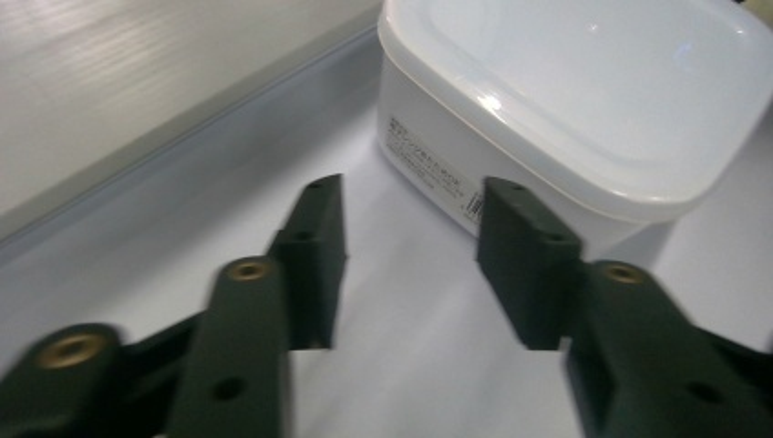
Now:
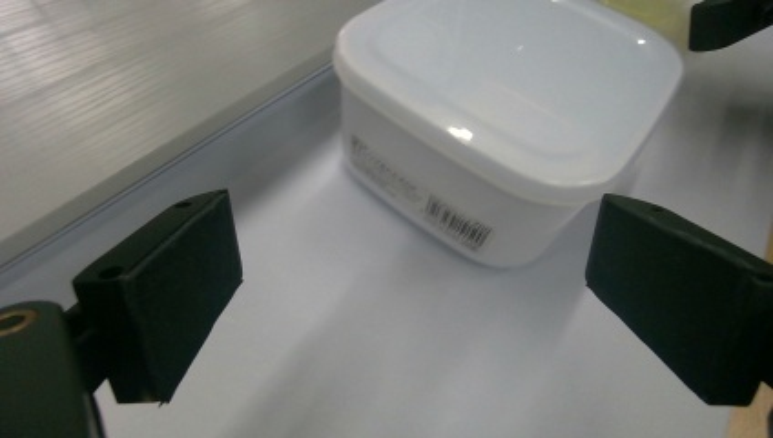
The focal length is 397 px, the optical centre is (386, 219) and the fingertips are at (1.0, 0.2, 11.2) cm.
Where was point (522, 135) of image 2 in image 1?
[590, 135]
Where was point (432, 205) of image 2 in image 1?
[477, 203]
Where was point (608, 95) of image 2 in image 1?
[694, 95]
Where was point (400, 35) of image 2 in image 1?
[455, 3]
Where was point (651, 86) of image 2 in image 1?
[748, 88]
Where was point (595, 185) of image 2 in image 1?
[672, 203]
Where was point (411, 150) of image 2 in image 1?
[459, 140]
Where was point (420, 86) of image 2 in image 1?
[478, 68]
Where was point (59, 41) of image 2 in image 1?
out of view
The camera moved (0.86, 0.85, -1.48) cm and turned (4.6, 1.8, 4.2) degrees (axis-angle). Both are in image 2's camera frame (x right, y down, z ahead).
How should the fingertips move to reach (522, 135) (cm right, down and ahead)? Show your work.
Match in image 1: (590, 135)
Lens distortion: small
With the camera's turn undone = (590, 135) rotated by (-4.6, -1.8, -4.2) degrees = (566, 155)
Shift in x = 566 - 522 = 44 px
Pixels from centre = 566 - 386 = 180 px
Depth = (focal length * move right - pixels from centre * move ahead) / shift = (397 * 0.86 - 180 * (-1.48)) / 44 = (341.42 - (-266.4)) / 44 = 607.82 / 44 = 13.8 cm
Right of the camera = (x - centre x) * depth / focal length = (522 - 386) * 13.8 / 397 = 4.7 cm
Down from the camera = (y - centre y) * depth / focal length = (135 - 219) * 13.8 / 397 = -2.9 cm
From the fingertips = (right, down, depth) - fingertips = (4.7, -2.9, 13.8) - (1.0, 0.2, 11.2) = (3.7, -3.1, 2.6) cm
Would the fingertips close on that exact spot? no
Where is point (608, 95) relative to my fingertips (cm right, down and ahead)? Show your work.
Match in image 1: (694, 95)
Lens distortion: small
With the camera's turn undone = (694, 95) rotated by (-4.6, -1.8, -4.2) degrees = (660, 111)
Shift in x = 660 - 608 = 52 px
Pixels from centre = 660 - 386 = 274 px
Depth = (focal length * move right - pixels from centre * move ahead) / shift = (397 * 0.86 - 274 * (-1.48)) / 52 = (341.42 - (-405.52)) / 52 = 746.94 / 52 = 14.4 cm
Right of the camera = (x - centre x) * depth / focal length = (608 - 386) * 14.4 / 397 = 8.1 cm
Down from the camera = (y - centre y) * depth / focal length = (95 - 219) * 14.4 / 397 = -4.5 cm
From the fingertips = (right, down, depth) - fingertips = (8.1, -4.5, 14.4) - (1.0, 0.2, 11.2) = (7.1, -4.7, 3.2) cm
Would the fingertips close on that exact spot? no
